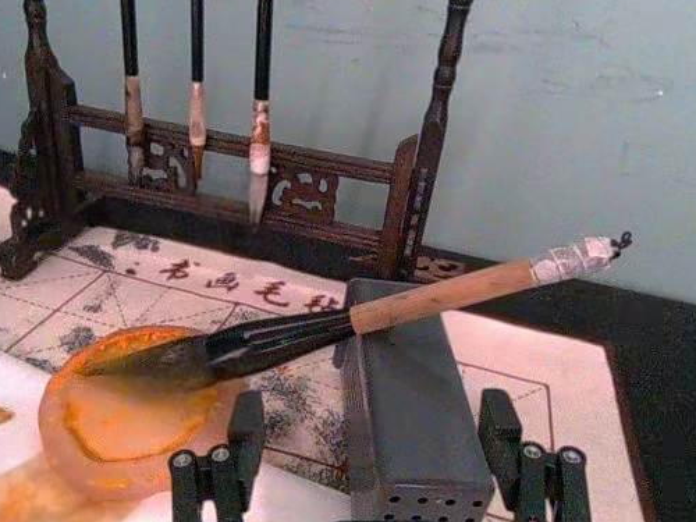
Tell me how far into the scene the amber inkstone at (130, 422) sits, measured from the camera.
It's 10.1in away.
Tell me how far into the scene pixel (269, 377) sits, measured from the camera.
It's 12.3in away.
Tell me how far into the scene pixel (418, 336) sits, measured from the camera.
It's 10.3in away.
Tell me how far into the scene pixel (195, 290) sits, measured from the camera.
It's 14.9in away.
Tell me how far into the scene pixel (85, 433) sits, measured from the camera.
It's 9.9in away.
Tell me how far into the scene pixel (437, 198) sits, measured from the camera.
It's 17.9in away.
